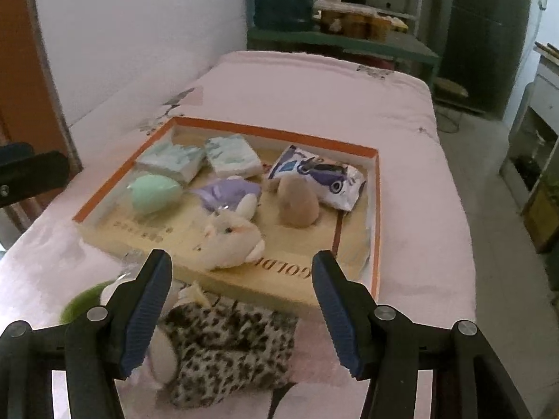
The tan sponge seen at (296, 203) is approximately 0.041 m in width.
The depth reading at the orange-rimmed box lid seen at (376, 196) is 0.299 m.
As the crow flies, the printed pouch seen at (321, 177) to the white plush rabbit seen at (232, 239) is 0.122 m.
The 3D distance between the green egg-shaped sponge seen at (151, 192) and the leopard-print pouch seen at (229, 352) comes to 0.183 m.
